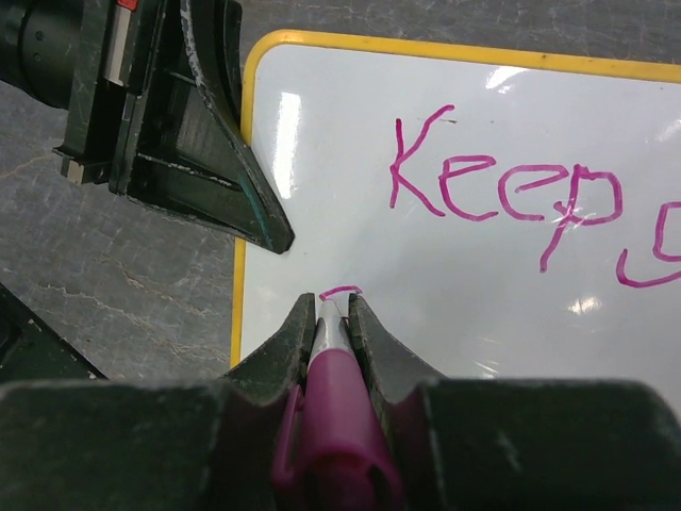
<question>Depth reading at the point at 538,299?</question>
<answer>About 182 millimeters</answer>
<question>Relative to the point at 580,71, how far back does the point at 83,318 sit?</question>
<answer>About 164 millimeters</answer>
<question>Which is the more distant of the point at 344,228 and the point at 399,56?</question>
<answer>The point at 344,228</answer>
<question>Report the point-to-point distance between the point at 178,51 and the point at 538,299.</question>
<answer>About 190 millimeters</answer>
